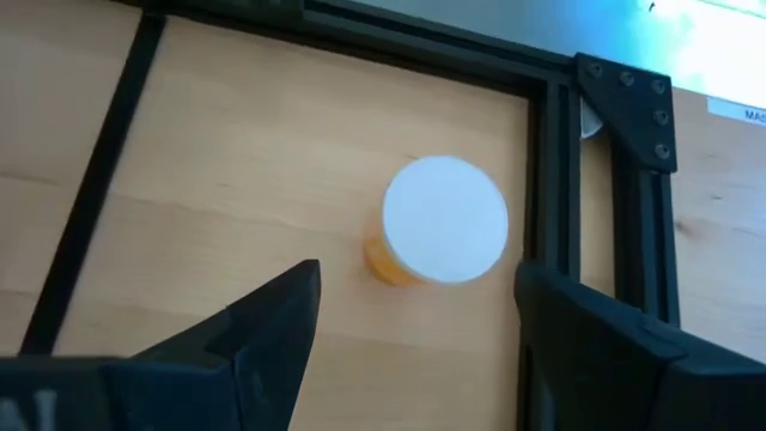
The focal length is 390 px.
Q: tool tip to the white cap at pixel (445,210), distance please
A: 3.4 centimeters
